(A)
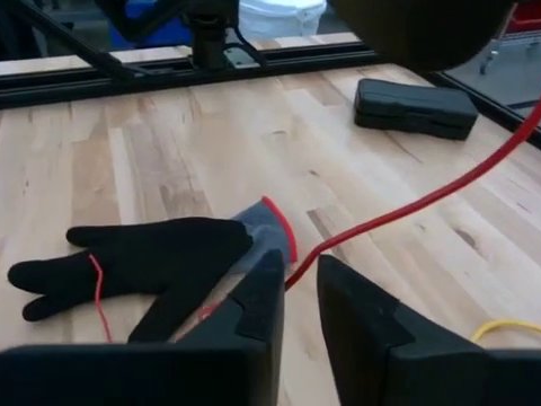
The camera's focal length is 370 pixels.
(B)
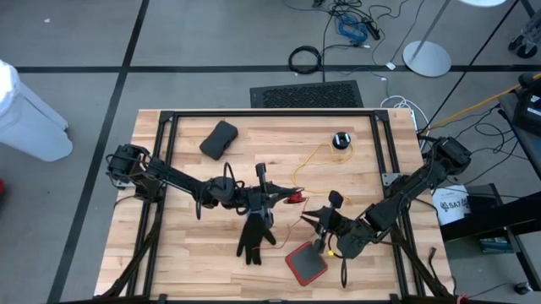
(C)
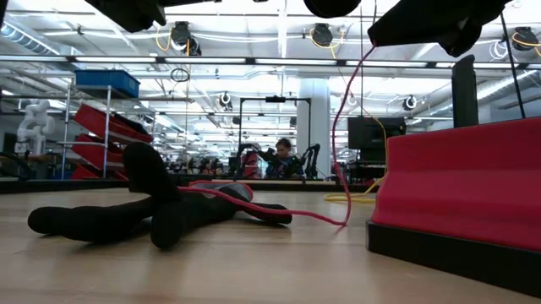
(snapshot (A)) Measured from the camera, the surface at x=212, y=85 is 23 inches away.
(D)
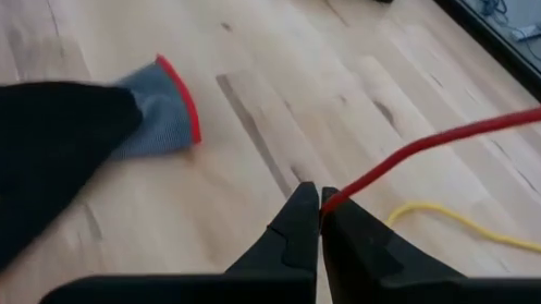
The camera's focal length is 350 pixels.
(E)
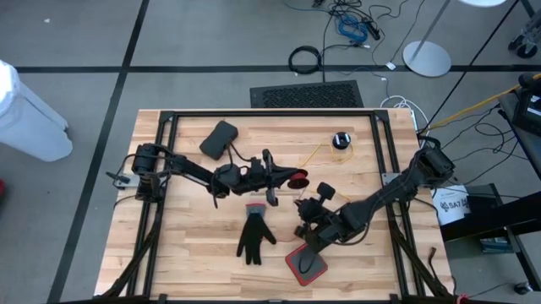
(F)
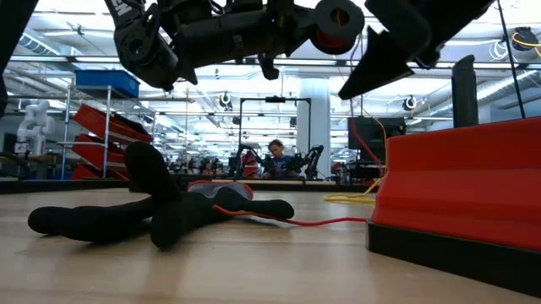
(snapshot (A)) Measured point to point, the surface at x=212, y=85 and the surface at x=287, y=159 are 9 inches apart.
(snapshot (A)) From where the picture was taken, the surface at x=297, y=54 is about 27 inches away.
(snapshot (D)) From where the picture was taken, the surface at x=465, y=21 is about 18 inches away.
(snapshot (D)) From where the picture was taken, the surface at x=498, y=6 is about 91 inches away.
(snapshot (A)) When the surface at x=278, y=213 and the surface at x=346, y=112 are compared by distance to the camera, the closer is the surface at x=278, y=213.
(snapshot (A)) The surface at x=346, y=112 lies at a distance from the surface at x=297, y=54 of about 8 inches.
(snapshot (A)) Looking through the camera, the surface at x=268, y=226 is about 13 inches away.
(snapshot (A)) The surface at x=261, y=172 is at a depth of 17 inches.
